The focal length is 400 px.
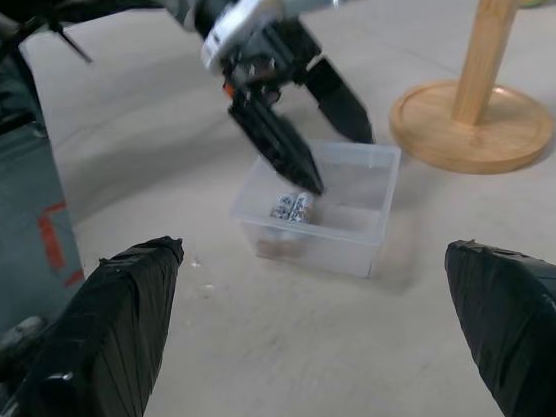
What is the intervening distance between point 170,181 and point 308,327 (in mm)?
171

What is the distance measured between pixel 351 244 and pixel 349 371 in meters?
0.066

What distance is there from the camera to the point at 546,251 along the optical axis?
24.1 cm

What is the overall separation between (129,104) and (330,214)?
263 millimetres

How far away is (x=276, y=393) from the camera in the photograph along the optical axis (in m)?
0.195

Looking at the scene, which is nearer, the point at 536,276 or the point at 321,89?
the point at 536,276

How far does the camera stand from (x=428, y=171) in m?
0.304

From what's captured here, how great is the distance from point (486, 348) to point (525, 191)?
24.1cm

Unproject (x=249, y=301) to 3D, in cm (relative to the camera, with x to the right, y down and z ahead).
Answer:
(-1.7, 5.6, 23.6)

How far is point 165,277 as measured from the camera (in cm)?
9.2

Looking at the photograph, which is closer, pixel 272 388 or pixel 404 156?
pixel 272 388

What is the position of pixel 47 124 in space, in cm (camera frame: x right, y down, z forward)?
(-23.9, -8.7, 40.4)

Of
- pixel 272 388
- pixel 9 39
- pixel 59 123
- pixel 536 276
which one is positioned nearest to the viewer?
pixel 536 276

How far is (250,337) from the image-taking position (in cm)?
21.9

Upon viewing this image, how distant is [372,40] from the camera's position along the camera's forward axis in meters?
0.474

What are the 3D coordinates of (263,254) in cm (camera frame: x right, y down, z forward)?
(-1.0, 3.0, 25.8)

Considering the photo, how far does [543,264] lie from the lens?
77mm

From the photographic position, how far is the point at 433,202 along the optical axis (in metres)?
0.279

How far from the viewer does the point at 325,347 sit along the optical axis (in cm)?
21.1

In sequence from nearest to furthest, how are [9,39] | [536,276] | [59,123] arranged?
[536,276]
[9,39]
[59,123]

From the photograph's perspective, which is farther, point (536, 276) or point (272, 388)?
point (272, 388)

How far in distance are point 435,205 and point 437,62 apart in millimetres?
222

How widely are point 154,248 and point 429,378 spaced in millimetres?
161
